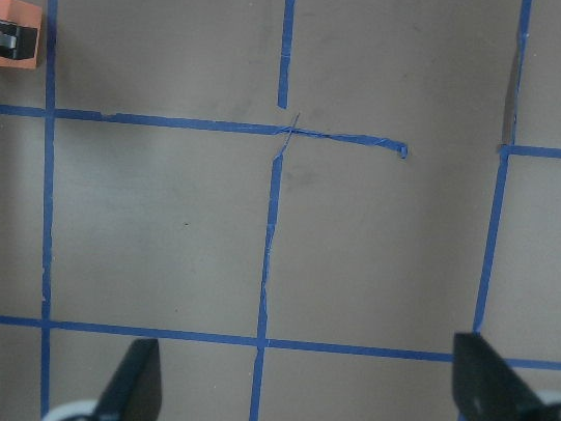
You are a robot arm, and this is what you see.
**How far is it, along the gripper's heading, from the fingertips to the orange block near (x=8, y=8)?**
About 29.3 centimeters.

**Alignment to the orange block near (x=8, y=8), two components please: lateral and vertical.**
Left 25.0 centimeters and up 17.8 centimeters.

